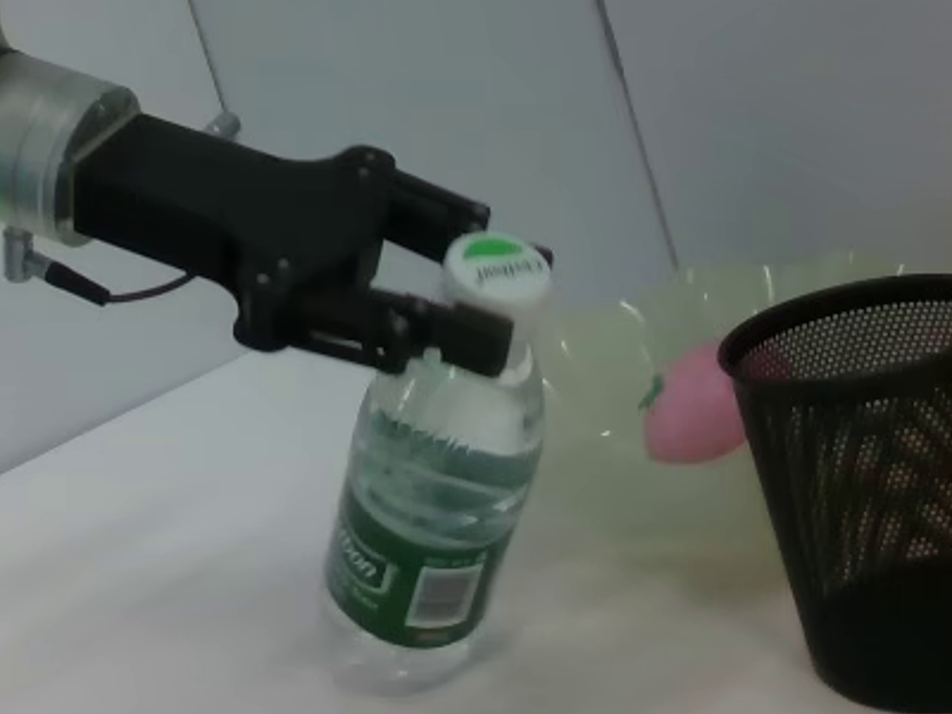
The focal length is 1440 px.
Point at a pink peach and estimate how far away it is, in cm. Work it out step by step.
Location: (691, 410)
Opposite edges: (675, 362), (701, 461)
Size in pixels = √((701 - 675)² + (461 - 362)²) = 102 px
True size ≈ 4.3 cm
Distance from the camera = focal length × true size / size in pixels = 1440 × 4.3 / 102 = 60.7 cm
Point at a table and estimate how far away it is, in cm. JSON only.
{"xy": [270, 603], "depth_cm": 62.9}
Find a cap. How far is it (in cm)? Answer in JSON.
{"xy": [500, 272], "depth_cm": 43.9}
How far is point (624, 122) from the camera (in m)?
0.73
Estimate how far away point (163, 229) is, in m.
0.45
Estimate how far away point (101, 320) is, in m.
1.01
